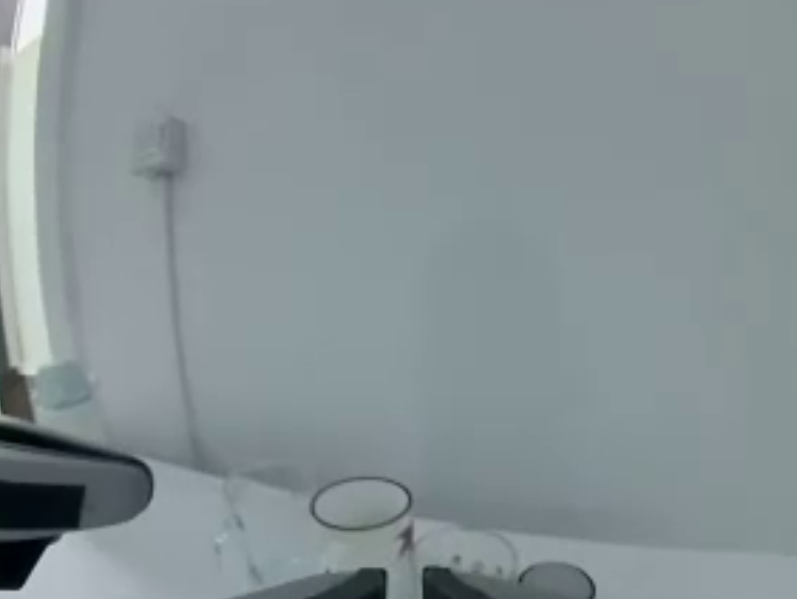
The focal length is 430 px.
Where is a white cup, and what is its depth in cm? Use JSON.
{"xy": [358, 506], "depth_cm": 32.9}
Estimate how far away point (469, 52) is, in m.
0.46
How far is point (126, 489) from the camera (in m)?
0.16
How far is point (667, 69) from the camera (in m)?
0.40
